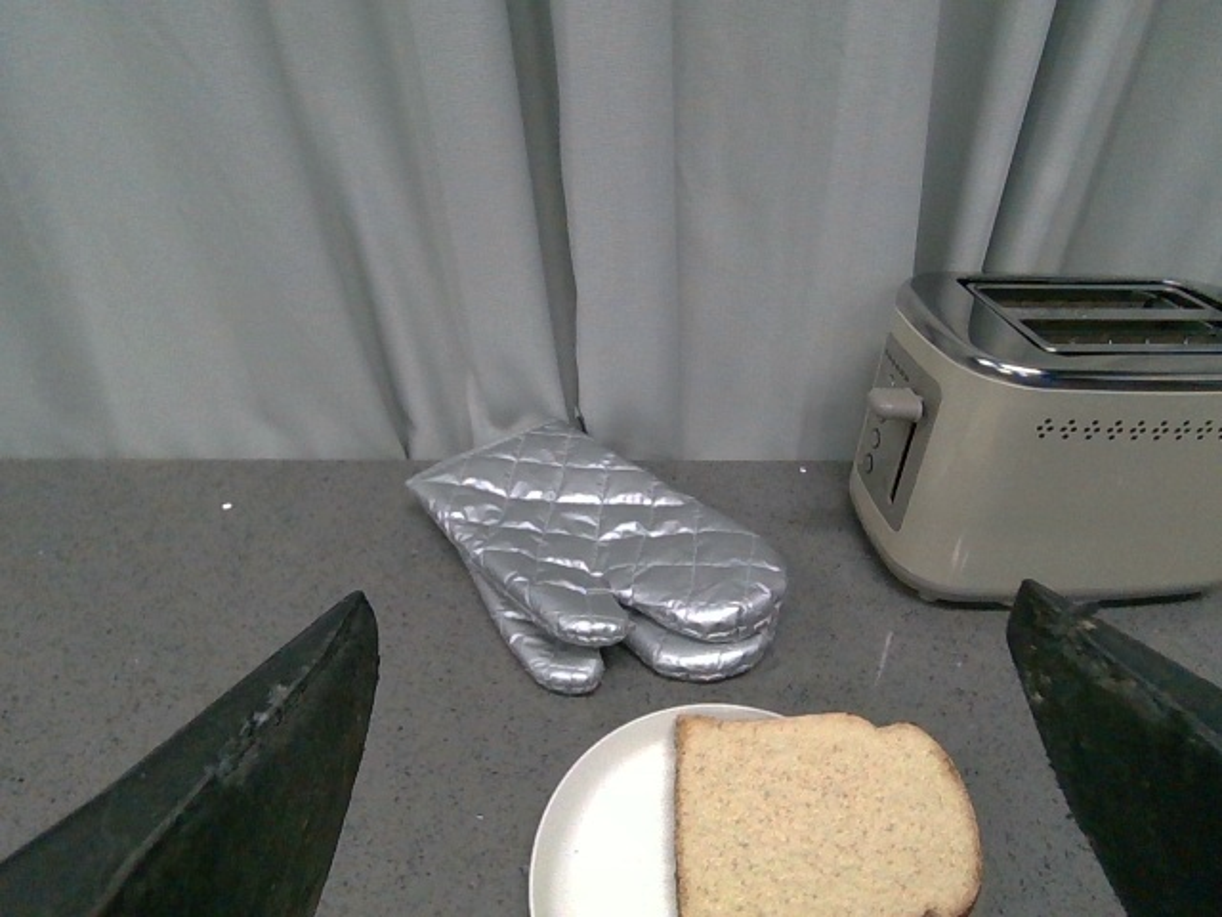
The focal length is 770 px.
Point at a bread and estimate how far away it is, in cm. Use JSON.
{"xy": [808, 816], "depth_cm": 36.8}
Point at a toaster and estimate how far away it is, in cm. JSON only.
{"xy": [1041, 440], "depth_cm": 43.3}
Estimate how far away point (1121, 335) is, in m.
0.477
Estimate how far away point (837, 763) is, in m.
0.387
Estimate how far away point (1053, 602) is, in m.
0.090
